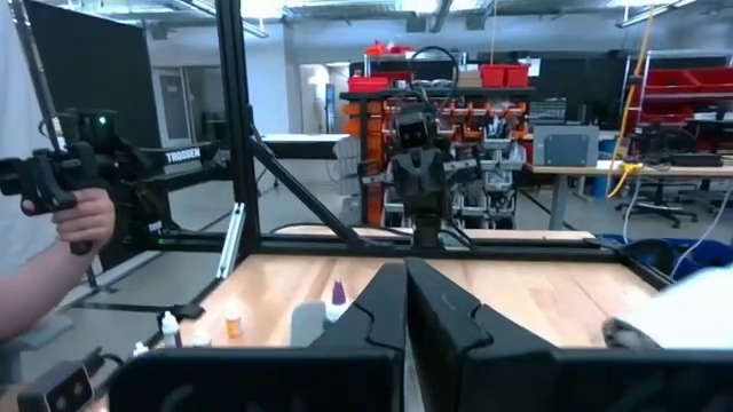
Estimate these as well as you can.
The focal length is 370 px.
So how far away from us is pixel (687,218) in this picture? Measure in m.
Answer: ~3.33 m
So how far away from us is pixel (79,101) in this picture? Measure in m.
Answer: ~2.26 m
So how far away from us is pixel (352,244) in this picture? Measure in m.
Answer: ~0.73 m
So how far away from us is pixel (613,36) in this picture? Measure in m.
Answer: ~4.12 m
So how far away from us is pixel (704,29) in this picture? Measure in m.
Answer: ~3.86 m
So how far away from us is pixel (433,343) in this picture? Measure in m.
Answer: ~0.08 m
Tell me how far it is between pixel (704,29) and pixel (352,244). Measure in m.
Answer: ~5.10 m
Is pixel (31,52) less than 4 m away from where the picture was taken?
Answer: Yes
